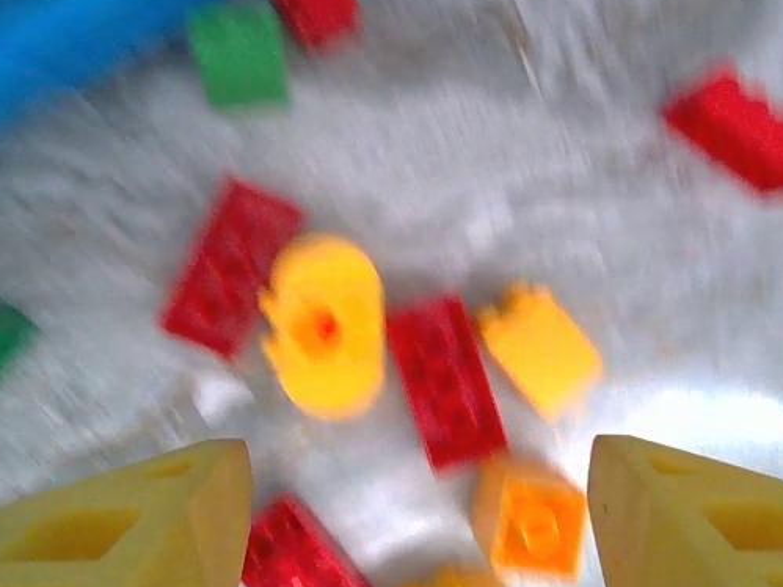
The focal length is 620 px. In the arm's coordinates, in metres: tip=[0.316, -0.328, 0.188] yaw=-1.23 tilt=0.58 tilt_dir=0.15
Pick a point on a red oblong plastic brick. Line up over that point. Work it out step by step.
Red oblong plastic brick: at (430, 338)
Spot straight below the gripper: (374, 381)
Error right in the image ≈ 0.023 m
Error up in the image ≈ 0.015 m
Image right, in the arm's axes = (cos(yaw), sin(yaw)) = (cos(-1.23), sin(-1.23)) = (0.334, -0.942)
Image up, in the arm's axes = (-sin(yaw), cos(yaw)) = (0.942, 0.334)
Move = error right × image right + error up × image up = 0.023 × (0.334, -0.942) + 0.015 × (0.942, 0.334) = (0.022, -0.017) m
Target = tip + move = (0.316, -0.328) + (0.022, -0.017) = (0.338, -0.345) m
Distance to move = √(0.022² + (-0.017)²) = 0.028 m
Already lined up (within 0.02 m)? 0.028 ≥ 0.02, so no
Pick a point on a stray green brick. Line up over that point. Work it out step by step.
Stray green brick: at (236, 40)
Spot straight below the gripper: (374, 381)
Error right in the image ≈ -0.052 m
Error up in the image ≈ 0.127 m
Image right, in the arm's axes = (cos(yaw), sin(yaw)) = (cos(-1.23), sin(-1.23)) = (0.334, -0.942)
Image up, in the arm's axes = (-sin(yaw), cos(yaw)) = (0.942, 0.334)
Move = error right × image right + error up × image up = -0.052 × (0.334, -0.942) + 0.127 × (0.942, 0.334) = (0.102, 0.091) m
Target = tip + move = (0.316, -0.328) + (0.102, 0.091) = (0.418, -0.237) m
Distance to move = √(0.102² + 0.091²) = 0.137 m
Already lined up (within 0.02 m)? 0.137 ≥ 0.02, so no
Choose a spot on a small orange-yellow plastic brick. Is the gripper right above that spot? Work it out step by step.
Small orange-yellow plastic brick: at (532, 338)
Spot straight below the gripper: (374, 381)
Error right in the image ≈ 0.061 m
Error up in the image ≈ 0.016 m
Image right, in the arm's axes = (cos(yaw), sin(yaw)) = (cos(-1.23), sin(-1.23)) = (0.334, -0.942)
Image up, in the arm's axes = (-sin(yaw), cos(yaw)) = (0.942, 0.334)
Move = error right × image right + error up × image up = 0.061 × (0.334, -0.942) + 0.016 × (0.942, 0.334) = (0.035, -0.052) m
Target = tip + move = (0.316, -0.328) + (0.035, -0.052) = (0.351, -0.380) m
Distance to move = √(0.035² + (-0.052)²) = 0.063 m
Lined up (within 0.02 m)? 0.063 ≥ 0.02, so no
